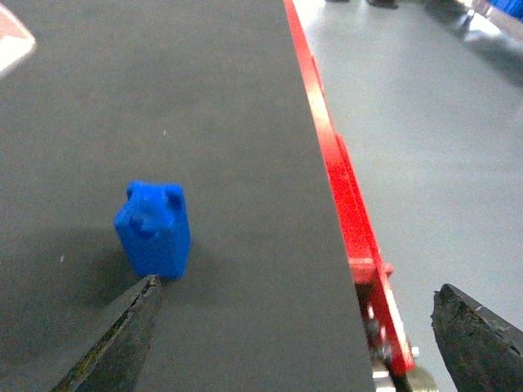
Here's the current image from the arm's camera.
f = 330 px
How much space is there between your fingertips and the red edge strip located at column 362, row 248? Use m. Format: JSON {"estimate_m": 0.269}
